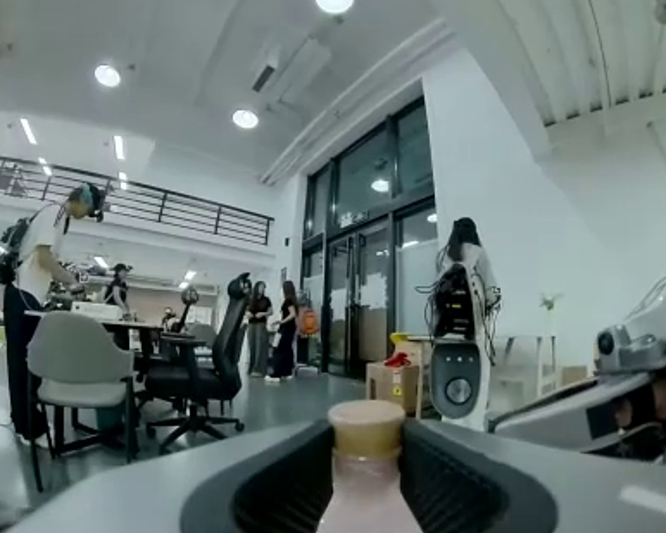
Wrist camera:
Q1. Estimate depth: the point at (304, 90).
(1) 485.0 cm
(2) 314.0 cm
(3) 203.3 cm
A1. (1) 485.0 cm

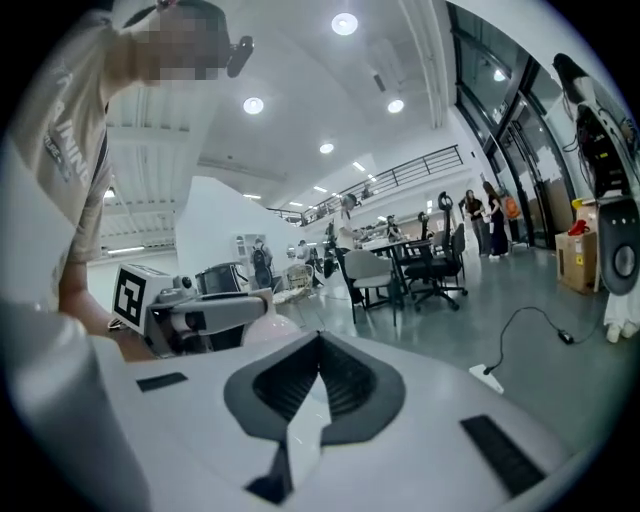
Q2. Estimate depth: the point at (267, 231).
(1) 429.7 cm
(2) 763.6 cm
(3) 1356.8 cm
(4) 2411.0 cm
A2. (1) 429.7 cm

